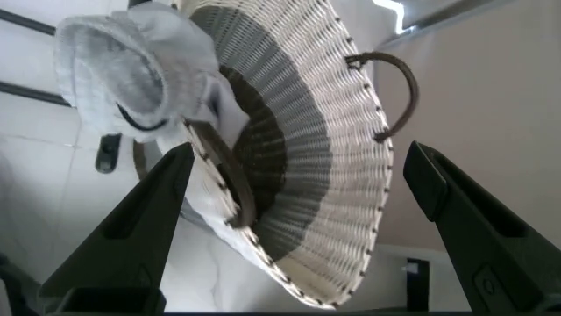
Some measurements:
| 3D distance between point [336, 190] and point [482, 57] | 76.2 cm |
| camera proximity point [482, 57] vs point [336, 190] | point [336, 190] |
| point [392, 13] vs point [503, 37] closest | point [503, 37] |
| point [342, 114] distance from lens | 54.4 cm |
